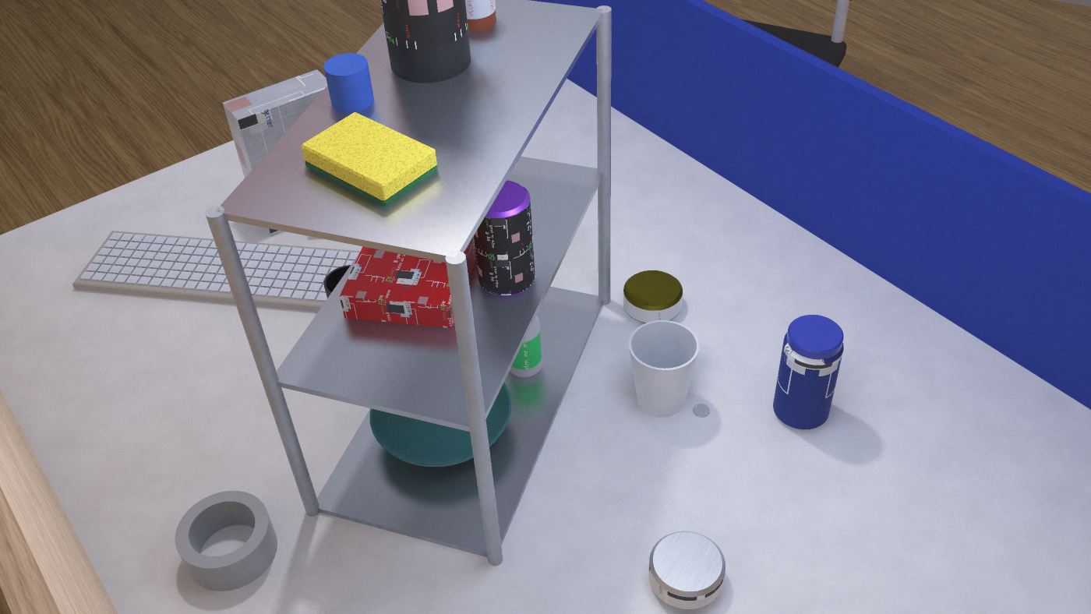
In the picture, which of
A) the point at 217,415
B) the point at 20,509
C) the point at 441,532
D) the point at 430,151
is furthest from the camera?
the point at 217,415

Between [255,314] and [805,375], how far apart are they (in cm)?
65.0

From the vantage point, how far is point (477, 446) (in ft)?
3.450

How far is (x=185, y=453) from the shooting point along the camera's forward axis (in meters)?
1.342

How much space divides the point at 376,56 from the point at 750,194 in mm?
762

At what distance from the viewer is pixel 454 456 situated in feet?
4.275

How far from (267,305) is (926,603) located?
980 mm

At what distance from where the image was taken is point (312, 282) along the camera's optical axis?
1.556m

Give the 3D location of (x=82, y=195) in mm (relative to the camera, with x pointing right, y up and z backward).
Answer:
(-1345, 325, -3005)

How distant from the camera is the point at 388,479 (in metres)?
1.288

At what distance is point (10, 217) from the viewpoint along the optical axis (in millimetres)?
2942

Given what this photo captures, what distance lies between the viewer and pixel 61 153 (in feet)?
10.396

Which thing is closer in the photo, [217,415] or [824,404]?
[824,404]

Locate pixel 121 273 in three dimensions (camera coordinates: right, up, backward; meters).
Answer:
(-0.650, 0.052, -1.586)

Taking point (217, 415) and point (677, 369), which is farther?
point (217, 415)

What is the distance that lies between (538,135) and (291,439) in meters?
0.859

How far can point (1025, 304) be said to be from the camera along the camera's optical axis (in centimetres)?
134.2

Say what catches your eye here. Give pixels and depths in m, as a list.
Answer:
- cup [663,353]: 1.365 m
